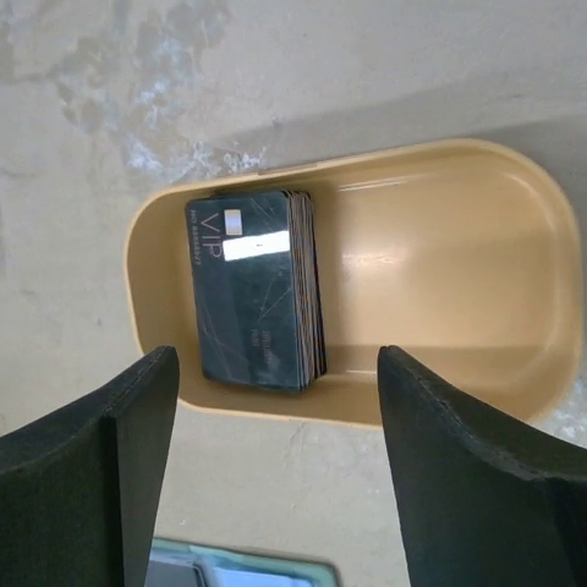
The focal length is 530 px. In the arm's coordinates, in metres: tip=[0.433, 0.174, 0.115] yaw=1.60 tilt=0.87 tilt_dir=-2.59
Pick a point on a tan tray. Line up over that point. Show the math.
Tan tray: pixel (450, 268)
Spot straight below the gripper: (390, 304)
Gap right in the image: about 0.025 m
Gap up in the image: about 0.017 m
Image right, in the arm's axes = (cos(yaw), sin(yaw)) = (cos(1.60), sin(1.60)) = (-0.029, 1.000)
Image up, in the arm's axes = (-sin(yaw), cos(yaw)) = (-1.000, -0.029)
Move = gap right * image right + gap up * image up = 0.025 * (-0.029, 1.000) + 0.017 * (-1.000, -0.029) = (-0.018, 0.025) m
Goal = tip + move = (0.433, 0.174) + (-0.018, 0.025) = (0.415, 0.199) m
Length of the move = sqrt((-0.018)^2 + 0.025^2) = 0.031 m
Lined up before the move (within 0.02 m)? 0.031 >= 0.02, so no
